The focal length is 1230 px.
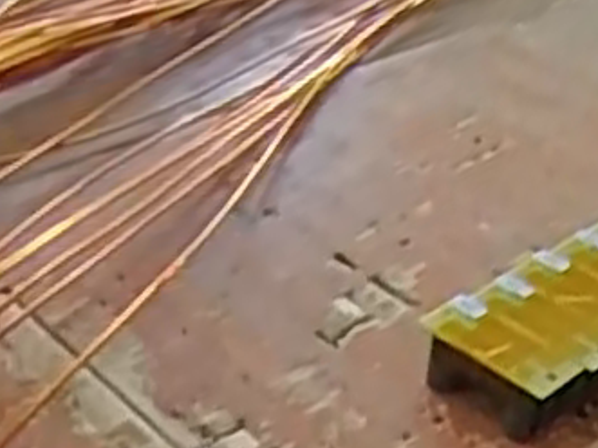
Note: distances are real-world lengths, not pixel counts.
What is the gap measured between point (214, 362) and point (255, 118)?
0.240m

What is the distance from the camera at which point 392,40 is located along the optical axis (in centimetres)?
93.6

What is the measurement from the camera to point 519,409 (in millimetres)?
578

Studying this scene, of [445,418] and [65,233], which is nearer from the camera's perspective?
[445,418]

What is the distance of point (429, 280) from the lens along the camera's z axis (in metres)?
0.672

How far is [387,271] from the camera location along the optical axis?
674mm

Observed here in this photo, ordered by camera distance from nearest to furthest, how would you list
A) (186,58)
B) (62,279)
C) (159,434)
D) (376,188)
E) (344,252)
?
(159,434) < (62,279) < (344,252) < (376,188) < (186,58)

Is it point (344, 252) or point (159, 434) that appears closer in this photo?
point (159, 434)

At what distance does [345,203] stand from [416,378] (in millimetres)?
173

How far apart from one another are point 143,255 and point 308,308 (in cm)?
9.1

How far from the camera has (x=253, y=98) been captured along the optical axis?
0.817m

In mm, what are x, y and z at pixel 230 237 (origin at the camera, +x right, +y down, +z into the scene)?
(-38, 7, 682)

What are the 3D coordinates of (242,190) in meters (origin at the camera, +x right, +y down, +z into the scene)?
(-0.033, -0.020, 0.717)

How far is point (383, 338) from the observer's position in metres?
0.627

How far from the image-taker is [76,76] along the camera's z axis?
83.8 cm

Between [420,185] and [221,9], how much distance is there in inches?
9.96

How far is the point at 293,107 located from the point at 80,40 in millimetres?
157

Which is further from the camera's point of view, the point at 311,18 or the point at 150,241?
the point at 311,18

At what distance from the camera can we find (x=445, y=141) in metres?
0.808

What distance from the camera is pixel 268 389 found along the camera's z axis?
0.587m

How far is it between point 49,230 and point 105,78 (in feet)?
0.775

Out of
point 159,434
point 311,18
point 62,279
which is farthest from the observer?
point 311,18

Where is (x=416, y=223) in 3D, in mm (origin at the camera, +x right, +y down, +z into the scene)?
(68, -1, 721)
